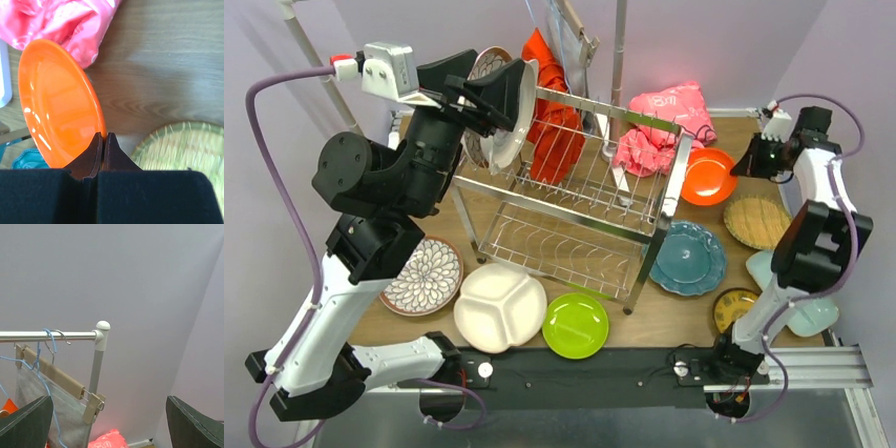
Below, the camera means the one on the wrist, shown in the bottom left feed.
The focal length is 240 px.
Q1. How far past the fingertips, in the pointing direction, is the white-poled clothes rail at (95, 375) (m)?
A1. 0.273 meters

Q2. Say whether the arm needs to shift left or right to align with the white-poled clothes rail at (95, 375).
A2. left

